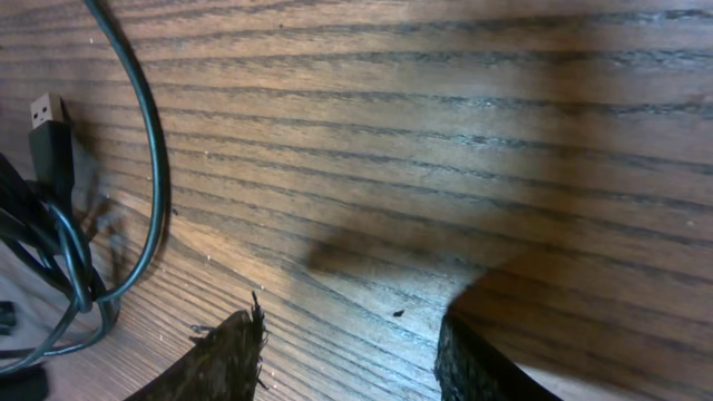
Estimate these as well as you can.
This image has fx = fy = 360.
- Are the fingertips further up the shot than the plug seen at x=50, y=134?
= no
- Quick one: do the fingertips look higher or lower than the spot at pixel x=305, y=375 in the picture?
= higher
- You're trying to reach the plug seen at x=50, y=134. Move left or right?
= left
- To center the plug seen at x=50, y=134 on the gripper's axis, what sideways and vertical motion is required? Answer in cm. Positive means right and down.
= [-11.4, -3.7]
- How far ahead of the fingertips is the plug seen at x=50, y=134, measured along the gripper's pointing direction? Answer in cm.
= 5.9
